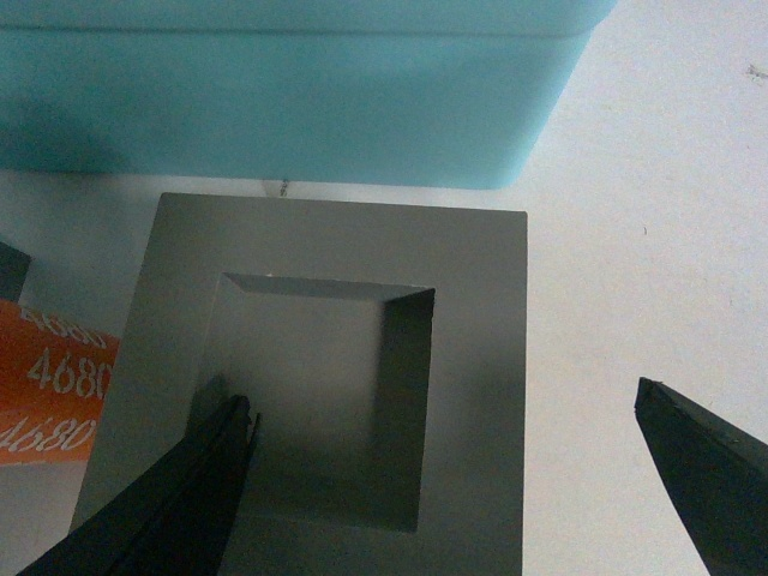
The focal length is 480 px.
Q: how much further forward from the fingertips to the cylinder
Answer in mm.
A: About 22 mm.
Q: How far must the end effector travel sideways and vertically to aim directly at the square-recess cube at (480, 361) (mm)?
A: Roughly 12 mm to the right and 8 mm up.
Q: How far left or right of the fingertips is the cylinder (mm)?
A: Roughly 99 mm to the left for the cylinder.
